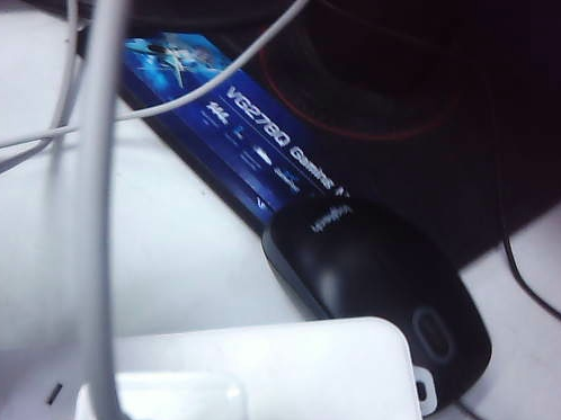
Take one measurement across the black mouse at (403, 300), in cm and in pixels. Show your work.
True size: about 11.3 cm
Endpoints: (284, 208), (486, 364)
Size in pixels = sqrt((486 - 284)^2 + (364 - 208)^2) = 255 px
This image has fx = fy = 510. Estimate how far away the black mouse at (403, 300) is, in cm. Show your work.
Depth = focal length * true size / size in pixels = 510 * 11.3 / 255 = 22.6 cm
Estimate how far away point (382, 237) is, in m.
0.225
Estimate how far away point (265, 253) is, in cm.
25.6
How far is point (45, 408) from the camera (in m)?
0.168
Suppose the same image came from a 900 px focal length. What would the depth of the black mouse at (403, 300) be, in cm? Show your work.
Depth = focal length * true size / size in pixels = 900 * 11.3 / 255 = 39.9 cm
